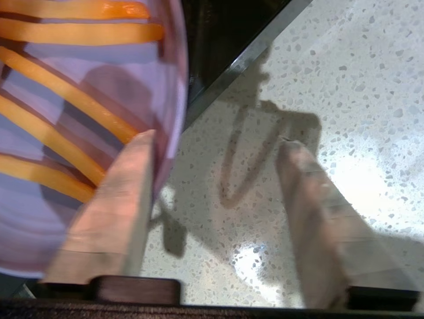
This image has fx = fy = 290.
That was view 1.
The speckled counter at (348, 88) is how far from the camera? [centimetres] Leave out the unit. 16.4
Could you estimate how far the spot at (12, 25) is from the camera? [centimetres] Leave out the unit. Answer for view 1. 13.3
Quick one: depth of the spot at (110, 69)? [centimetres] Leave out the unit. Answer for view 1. 13.7
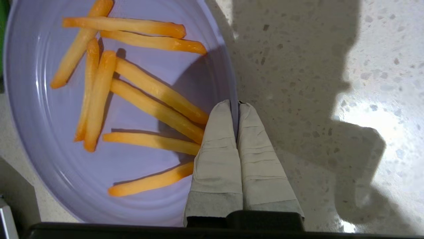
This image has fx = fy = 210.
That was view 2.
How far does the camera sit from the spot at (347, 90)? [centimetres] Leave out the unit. 11.4
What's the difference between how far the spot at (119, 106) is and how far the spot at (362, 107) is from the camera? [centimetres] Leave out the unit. 5.9
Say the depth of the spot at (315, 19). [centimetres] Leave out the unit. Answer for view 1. 16.4
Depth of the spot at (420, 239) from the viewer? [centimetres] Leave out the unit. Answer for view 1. 16.7
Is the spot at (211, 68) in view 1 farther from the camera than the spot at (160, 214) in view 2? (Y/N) N
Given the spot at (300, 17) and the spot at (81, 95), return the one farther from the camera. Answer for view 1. spot at (300, 17)
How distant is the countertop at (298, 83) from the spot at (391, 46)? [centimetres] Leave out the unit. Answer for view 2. 4.5
